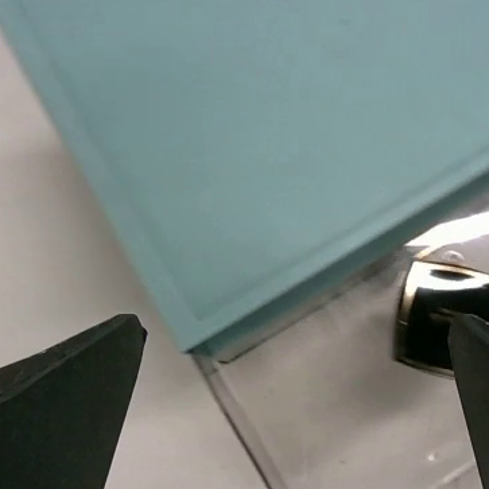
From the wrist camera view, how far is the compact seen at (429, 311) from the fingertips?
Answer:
171 millimeters
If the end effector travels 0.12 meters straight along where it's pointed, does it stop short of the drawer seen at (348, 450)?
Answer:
no
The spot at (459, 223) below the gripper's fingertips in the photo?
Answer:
no
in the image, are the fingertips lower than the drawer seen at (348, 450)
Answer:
no
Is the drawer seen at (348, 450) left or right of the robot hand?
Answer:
right
